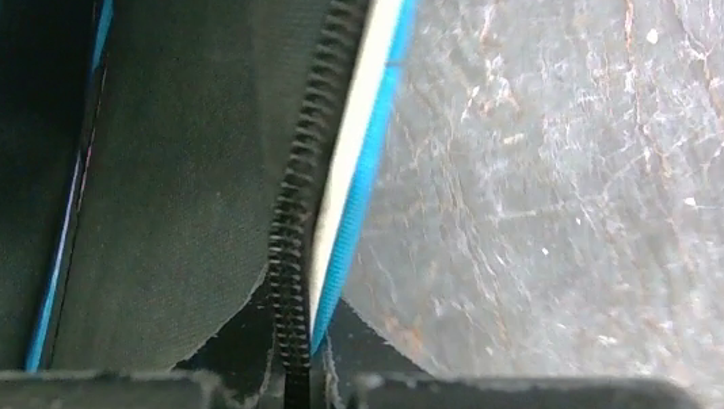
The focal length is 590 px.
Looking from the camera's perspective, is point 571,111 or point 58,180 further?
point 571,111

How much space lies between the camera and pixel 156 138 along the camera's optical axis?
217 mm

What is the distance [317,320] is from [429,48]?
0.797 feet

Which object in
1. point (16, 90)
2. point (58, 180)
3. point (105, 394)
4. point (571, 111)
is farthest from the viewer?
point (571, 111)

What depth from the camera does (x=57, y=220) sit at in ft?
0.749

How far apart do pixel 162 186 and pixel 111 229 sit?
1.20 inches

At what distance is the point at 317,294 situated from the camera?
0.091 m

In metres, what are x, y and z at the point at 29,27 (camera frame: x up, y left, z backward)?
(0.061, 0.115, -0.191)

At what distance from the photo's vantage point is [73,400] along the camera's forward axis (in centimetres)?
3.2

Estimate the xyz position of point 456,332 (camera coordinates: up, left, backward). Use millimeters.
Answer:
(-70, -50, -325)

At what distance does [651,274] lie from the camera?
355mm

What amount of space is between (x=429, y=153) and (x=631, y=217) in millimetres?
128

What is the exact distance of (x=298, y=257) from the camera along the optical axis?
90mm

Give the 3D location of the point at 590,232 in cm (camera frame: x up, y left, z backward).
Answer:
(-1.6, -12.7, -34.3)

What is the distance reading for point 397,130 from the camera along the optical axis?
0.308 meters

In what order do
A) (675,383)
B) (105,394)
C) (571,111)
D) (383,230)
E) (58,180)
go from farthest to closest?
(675,383) > (571,111) > (383,230) > (58,180) > (105,394)

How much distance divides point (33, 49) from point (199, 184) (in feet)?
0.249

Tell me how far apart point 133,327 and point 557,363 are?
0.239 meters

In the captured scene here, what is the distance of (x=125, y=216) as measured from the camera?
22.1 centimetres

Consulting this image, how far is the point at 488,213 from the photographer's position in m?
0.325

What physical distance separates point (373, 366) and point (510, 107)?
0.265 meters

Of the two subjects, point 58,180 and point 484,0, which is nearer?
point 58,180

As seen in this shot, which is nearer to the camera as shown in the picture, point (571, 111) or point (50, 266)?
point (50, 266)
